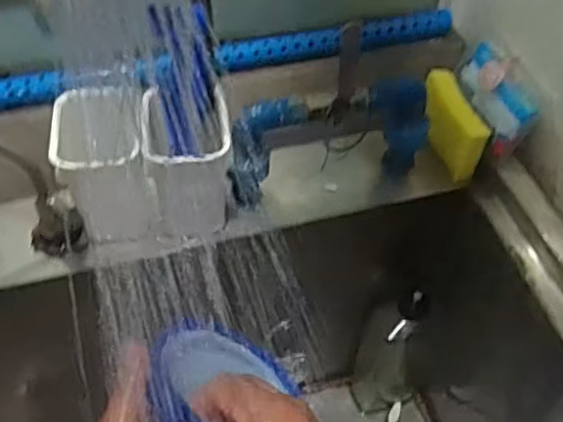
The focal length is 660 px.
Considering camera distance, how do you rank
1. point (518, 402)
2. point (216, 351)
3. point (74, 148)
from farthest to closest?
point (518, 402)
point (74, 148)
point (216, 351)

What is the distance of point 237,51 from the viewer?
67.0 centimetres

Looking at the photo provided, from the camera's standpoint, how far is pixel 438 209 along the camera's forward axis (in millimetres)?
734

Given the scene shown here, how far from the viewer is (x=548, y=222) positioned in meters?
0.620

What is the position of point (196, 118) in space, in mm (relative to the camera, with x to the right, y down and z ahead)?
(-75, -81, 584)

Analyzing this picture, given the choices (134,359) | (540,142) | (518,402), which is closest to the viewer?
(134,359)

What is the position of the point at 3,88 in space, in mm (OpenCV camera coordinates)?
(-259, -114, 624)

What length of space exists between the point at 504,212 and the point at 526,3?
20.6cm

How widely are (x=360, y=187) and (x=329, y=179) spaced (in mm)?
37

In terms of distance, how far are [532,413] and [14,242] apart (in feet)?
2.579

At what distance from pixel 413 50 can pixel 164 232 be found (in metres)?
0.343

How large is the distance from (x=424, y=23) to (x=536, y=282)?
30.5 cm

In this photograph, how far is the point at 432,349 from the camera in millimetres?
908

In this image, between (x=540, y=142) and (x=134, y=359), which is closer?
(x=134, y=359)

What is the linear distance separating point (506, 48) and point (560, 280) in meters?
0.237

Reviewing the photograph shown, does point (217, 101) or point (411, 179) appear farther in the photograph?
point (411, 179)

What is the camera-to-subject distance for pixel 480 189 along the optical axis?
0.678 metres

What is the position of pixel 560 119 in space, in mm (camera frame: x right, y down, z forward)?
(269, -88, 631)

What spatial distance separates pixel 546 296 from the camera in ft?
1.944

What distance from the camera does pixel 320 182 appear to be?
0.685 m

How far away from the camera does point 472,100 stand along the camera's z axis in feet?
2.267

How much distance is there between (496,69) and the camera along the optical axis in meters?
0.657

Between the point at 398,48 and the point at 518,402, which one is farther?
the point at 518,402
